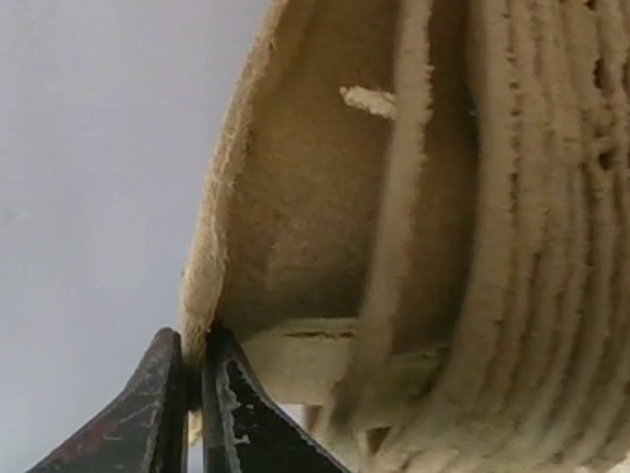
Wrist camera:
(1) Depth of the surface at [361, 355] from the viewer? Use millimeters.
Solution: 124 mm
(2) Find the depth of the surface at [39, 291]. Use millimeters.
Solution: 604 mm
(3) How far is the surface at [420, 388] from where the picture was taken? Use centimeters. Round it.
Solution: 13 cm
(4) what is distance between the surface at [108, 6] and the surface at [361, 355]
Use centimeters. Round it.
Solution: 45 cm
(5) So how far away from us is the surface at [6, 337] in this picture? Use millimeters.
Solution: 615 mm
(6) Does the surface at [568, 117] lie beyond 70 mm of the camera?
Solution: yes
